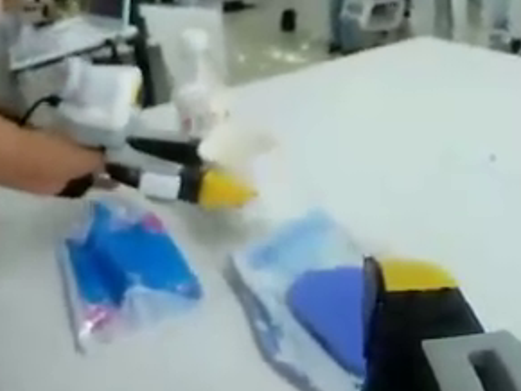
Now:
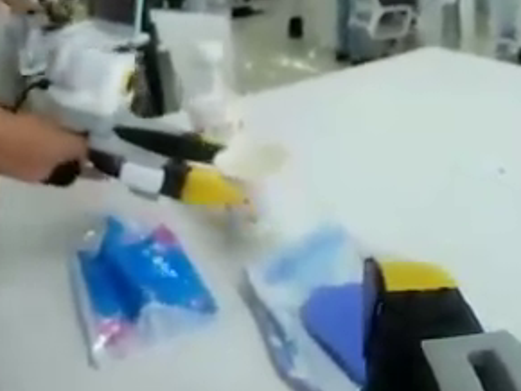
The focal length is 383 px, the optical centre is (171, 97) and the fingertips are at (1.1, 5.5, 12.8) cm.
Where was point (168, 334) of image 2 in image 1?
[154, 319]
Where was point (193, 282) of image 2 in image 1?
[179, 267]
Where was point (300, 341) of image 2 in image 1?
[287, 326]
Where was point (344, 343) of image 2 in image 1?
[330, 328]
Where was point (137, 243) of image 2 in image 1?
[124, 229]
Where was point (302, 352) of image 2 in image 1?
[288, 336]
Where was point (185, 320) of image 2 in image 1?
[171, 304]
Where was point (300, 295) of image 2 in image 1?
[286, 279]
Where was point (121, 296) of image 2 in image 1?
[107, 281]
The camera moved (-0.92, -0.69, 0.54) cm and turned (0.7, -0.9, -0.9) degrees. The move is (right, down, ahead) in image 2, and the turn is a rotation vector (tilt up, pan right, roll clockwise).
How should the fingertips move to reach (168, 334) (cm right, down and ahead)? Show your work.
Same point in image 1: (154, 319)
Lens distortion: too large to triangulate
Depth ~ 25.1 cm
Right of the camera ~ -0.2 cm
Down from the camera ~ 18.2 cm
Offset = (right, down, depth) - fingertips = (-0.2, 18.2, 25.1) - (1.1, 5.5, 12.8) = (-1.3, 12.7, 12.3) cm
Would the fingertips close on that exact spot? no
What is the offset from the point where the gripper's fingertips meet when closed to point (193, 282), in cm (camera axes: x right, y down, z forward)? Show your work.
Same point in image 1: (179, 267)
Lens distortion: too large to triangulate
Depth ~ 29.1 cm
Right of the camera ~ 1.8 cm
Down from the camera ~ 15.4 cm
Offset = (right, down, depth) - fingertips = (1.8, 15.4, 29.1) - (1.1, 5.5, 12.8) = (0.7, 9.9, 16.3) cm
Would the fingertips close on that exact spot? no
